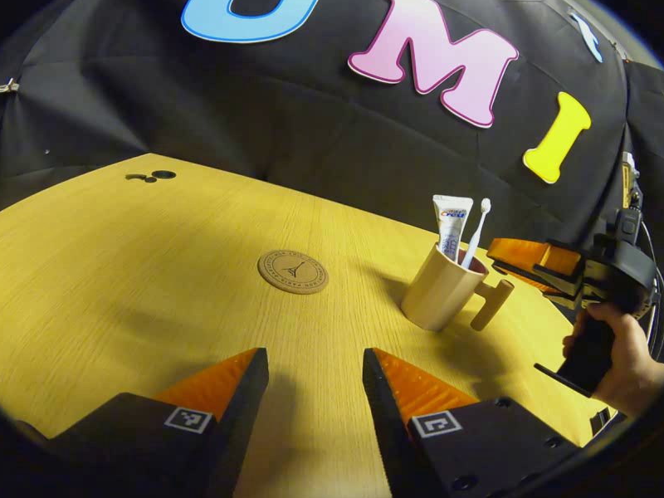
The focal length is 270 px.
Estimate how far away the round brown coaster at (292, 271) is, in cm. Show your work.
Actual size ≈ 9.1 cm
Opposite edges: (258, 261), (327, 282)
Size in pixels = √((327 − 258)² + (282 − 261)²) = 72 px
Depth = focal length × actual size / size in pixels = 270 × 9.1 / 72 = 34.1 cm
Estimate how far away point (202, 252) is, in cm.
30.3
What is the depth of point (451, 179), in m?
0.579
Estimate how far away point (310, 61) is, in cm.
42.0
